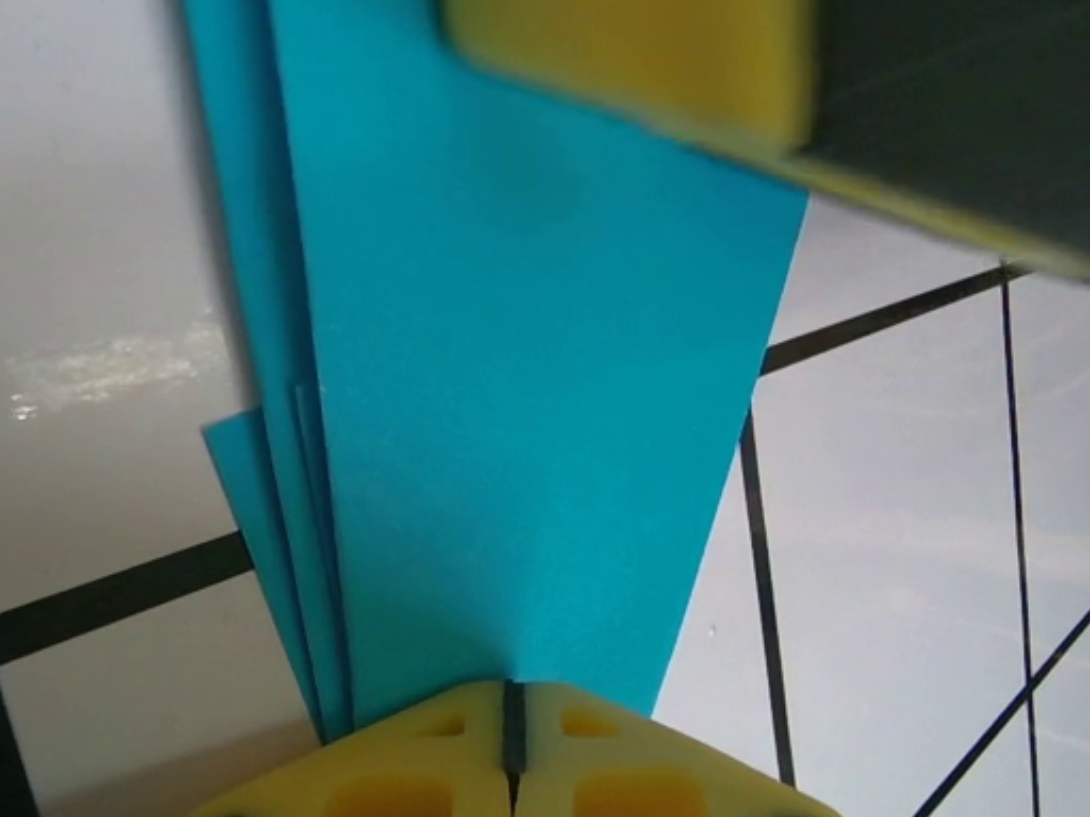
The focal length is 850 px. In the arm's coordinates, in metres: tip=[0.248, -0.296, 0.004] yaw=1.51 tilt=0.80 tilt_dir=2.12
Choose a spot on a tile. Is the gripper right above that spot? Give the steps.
Tile: pixel (9, 92)
Spot straight below the gripper: (494, 715)
Offset right in the picture ≈ -0.048 m
Offset up in the picture ≈ 0.060 m
Picture right, in the arm's axes = (cos(yaw), sin(yaw)) = (cos(1.51), sin(1.51)) = (0.061, 0.998)
Picture up, in the arm's axes = (-sin(yaw), cos(yaw)) = (-0.998, 0.061)
Move = offset right · picture right + offset up · picture up = -0.048 · (0.061, 0.998) + 0.060 · (-0.998, 0.061) = (-0.063, -0.044) m
New position = tip + move = (0.248, -0.296) + (-0.063, -0.044) = (0.185, -0.340) m
Length of the move = √((-0.063)² + (-0.044)²) = 0.077 m
Lined up (within 0.02 m)? 0.077 ≥ 0.02, so no
